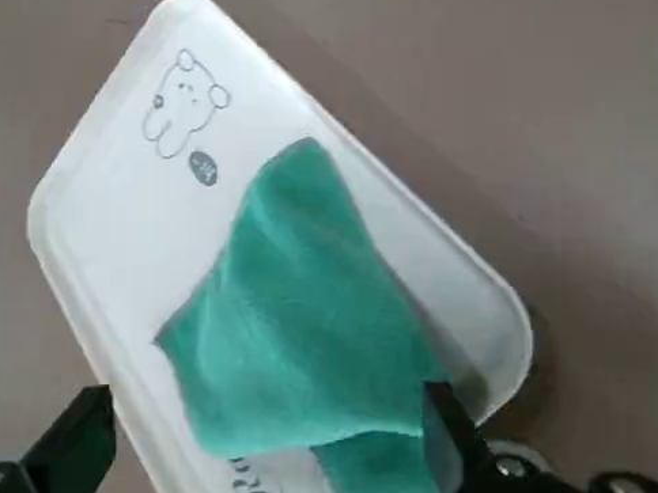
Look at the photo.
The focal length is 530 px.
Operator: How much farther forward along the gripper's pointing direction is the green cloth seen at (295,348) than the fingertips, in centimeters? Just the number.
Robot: 6.9
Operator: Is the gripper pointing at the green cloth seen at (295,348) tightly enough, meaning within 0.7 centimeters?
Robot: No.
